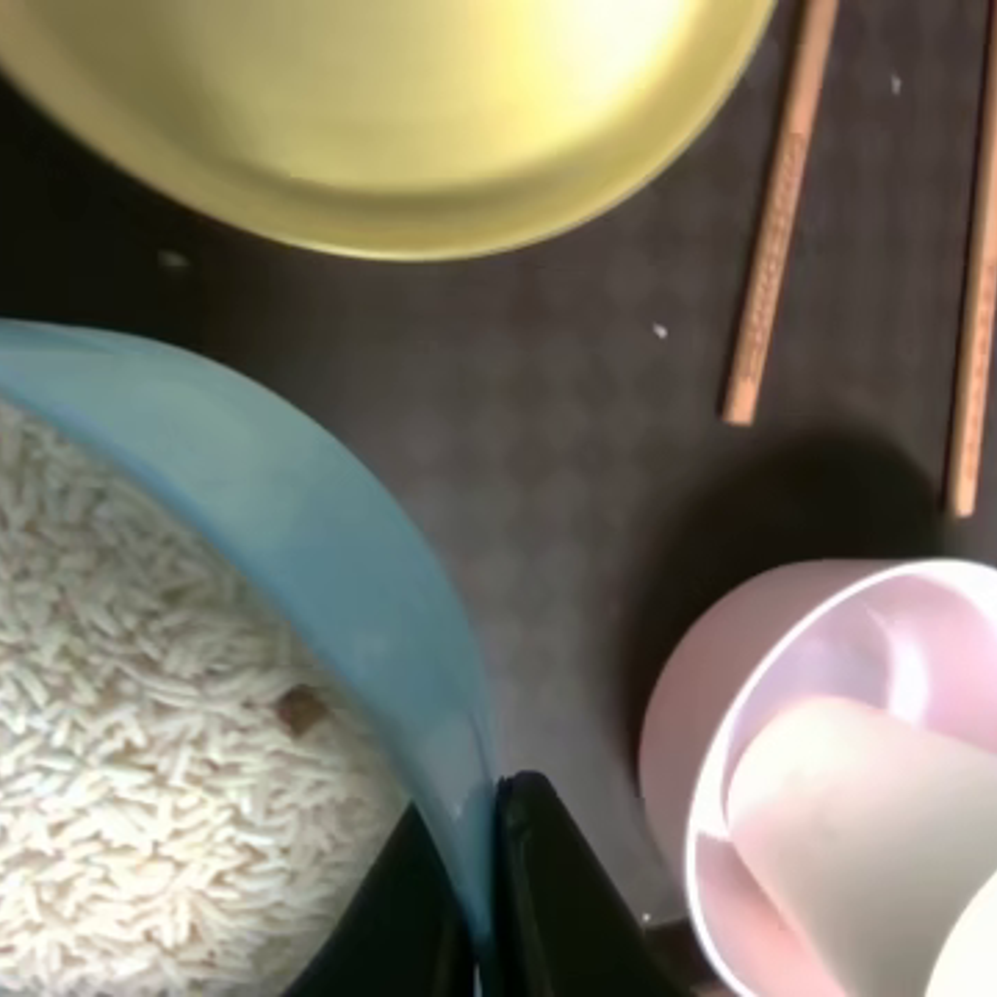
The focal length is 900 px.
How far are the pincers' tips from the chopstick at (740, 389) in millimetres? Leave out the unit. 165
